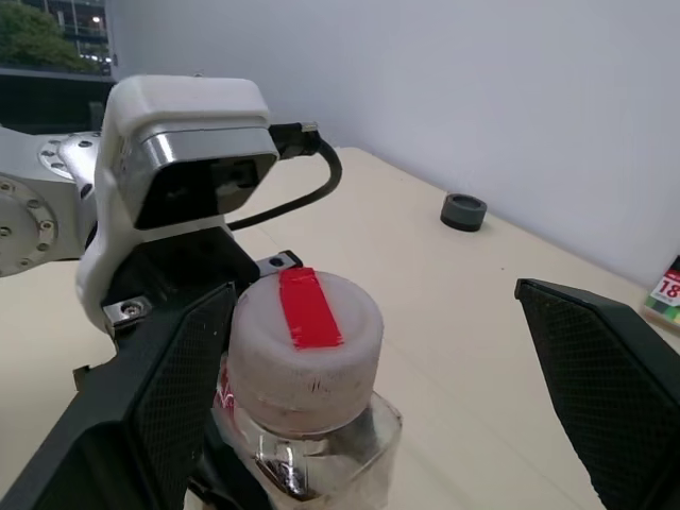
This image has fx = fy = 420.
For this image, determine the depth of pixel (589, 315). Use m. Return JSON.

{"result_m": 0.076}

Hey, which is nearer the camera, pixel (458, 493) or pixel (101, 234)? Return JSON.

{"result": "pixel (101, 234)"}

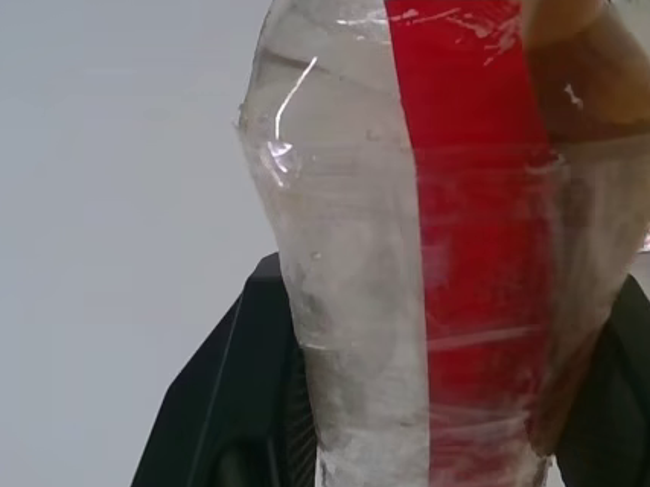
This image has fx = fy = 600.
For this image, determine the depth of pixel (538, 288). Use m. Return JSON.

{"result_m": 0.059}

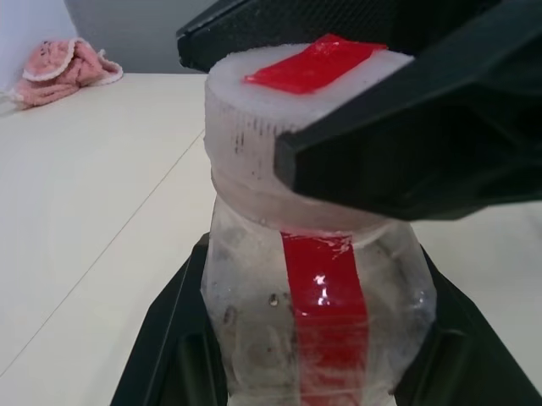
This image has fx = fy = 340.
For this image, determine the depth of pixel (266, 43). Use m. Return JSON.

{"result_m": 0.065}

